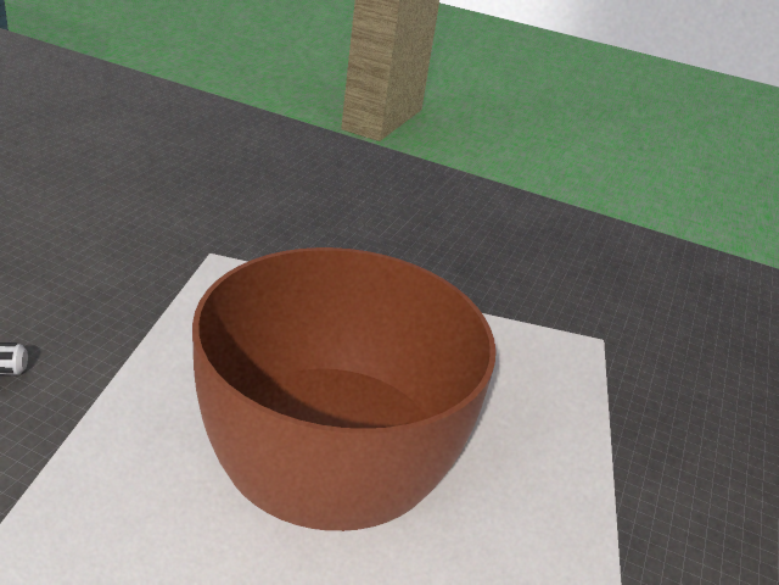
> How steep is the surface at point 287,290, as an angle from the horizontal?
86 degrees.
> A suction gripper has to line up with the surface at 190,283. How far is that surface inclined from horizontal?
3 degrees.
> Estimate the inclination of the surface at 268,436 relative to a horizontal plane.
88 degrees.
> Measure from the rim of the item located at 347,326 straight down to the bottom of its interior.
9.0 cm.
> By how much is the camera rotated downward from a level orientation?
33 degrees.
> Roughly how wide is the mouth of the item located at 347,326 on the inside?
16.9 cm.
